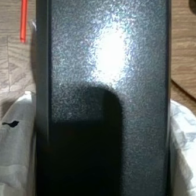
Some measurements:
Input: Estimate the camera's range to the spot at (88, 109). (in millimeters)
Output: Roughly 113 mm.
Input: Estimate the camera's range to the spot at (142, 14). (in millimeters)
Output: Roughly 117 mm.
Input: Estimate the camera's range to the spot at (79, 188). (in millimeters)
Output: Roughly 112 mm.
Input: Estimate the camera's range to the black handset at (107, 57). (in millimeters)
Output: Roughly 115 mm.
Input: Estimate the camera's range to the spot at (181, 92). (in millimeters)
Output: Roughly 358 mm.
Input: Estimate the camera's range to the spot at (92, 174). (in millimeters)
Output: Roughly 112 mm.
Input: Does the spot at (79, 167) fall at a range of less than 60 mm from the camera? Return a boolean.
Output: False
